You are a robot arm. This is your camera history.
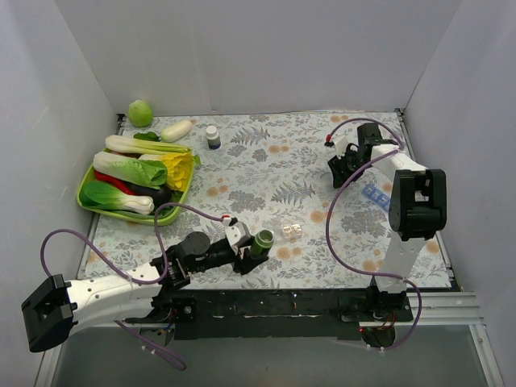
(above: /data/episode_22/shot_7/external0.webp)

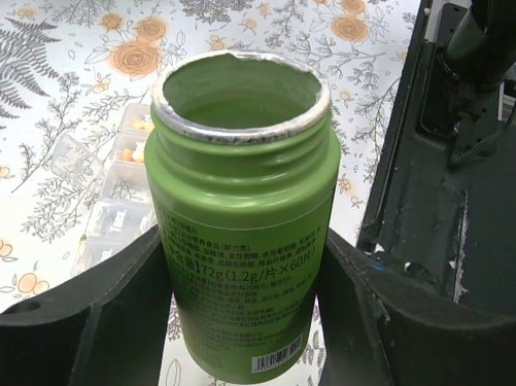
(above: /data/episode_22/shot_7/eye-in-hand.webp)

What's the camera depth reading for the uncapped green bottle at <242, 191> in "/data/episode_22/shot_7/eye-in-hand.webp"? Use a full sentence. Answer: Relative to the camera, the uncapped green bottle at <242, 191> in "/data/episode_22/shot_7/eye-in-hand.webp" sits at a depth of 85 mm.
